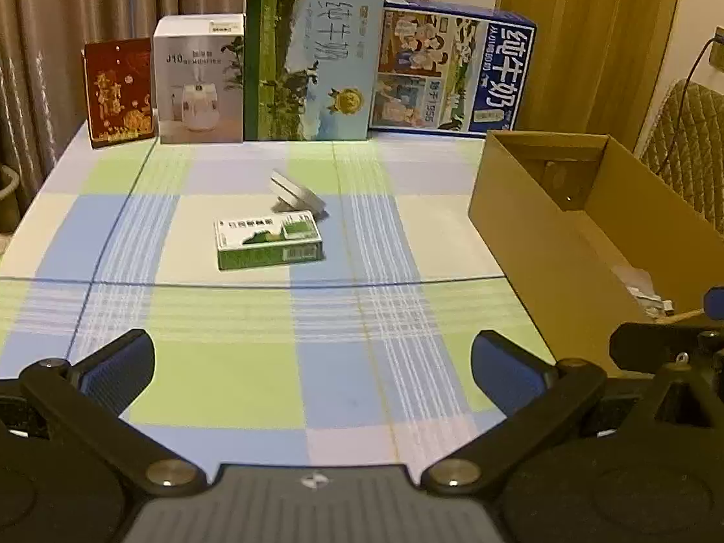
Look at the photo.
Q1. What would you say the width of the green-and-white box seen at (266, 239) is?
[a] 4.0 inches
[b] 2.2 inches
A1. b

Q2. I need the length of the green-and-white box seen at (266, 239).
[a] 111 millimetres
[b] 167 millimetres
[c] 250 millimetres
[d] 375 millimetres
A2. a

